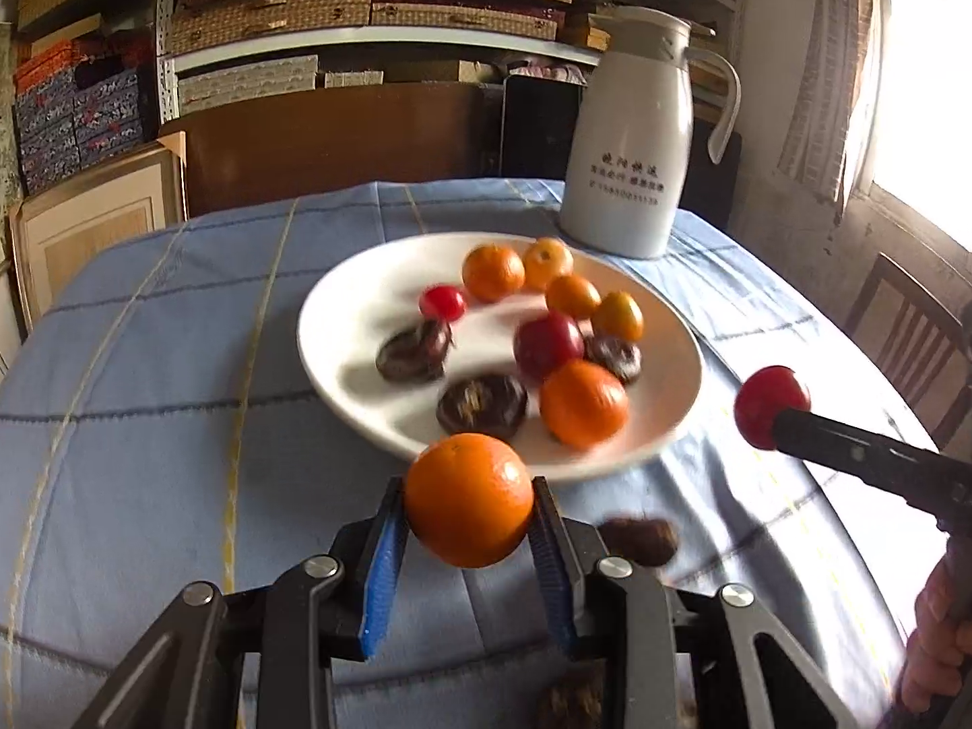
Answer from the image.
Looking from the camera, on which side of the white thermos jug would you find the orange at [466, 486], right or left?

left

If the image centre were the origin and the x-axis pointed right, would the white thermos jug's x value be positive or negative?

positive

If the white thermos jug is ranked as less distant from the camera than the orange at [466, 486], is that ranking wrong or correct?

wrong

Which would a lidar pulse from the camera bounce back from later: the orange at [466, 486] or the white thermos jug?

the white thermos jug

